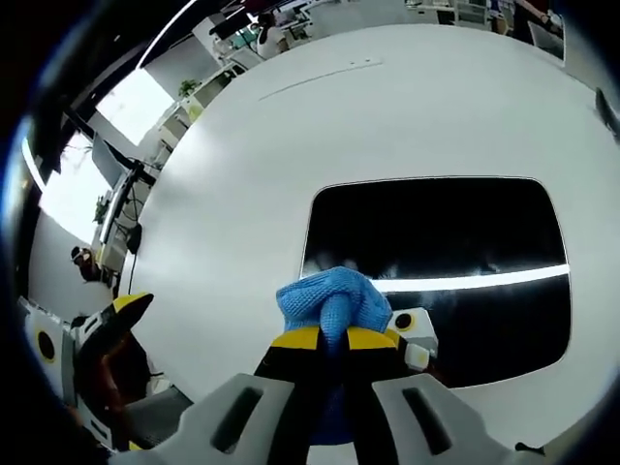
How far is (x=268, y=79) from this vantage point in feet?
1.57

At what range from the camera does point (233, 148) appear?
1.059 feet

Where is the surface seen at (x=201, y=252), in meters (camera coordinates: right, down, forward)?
(-0.158, 0.023, 0.236)

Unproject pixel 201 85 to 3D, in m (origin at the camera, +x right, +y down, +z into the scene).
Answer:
(-2.144, -2.684, 2.444)

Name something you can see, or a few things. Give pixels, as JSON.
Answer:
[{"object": "dark mirror", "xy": [436, 242]}]

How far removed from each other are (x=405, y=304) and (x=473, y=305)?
0.05 m

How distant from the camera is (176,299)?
222 millimetres

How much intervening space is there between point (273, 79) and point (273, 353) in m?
0.64

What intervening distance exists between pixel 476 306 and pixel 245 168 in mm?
313

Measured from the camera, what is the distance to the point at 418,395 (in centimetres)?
4.7

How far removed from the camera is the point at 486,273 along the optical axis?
0.11 m

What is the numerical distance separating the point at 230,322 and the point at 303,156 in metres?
0.20

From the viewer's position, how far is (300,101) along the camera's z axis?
12.21 inches

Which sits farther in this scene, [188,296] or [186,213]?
[186,213]

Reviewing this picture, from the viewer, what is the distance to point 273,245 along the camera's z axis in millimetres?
193

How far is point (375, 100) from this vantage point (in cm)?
23.6

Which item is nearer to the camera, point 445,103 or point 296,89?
point 445,103

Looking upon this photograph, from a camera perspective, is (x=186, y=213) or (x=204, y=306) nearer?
(x=204, y=306)
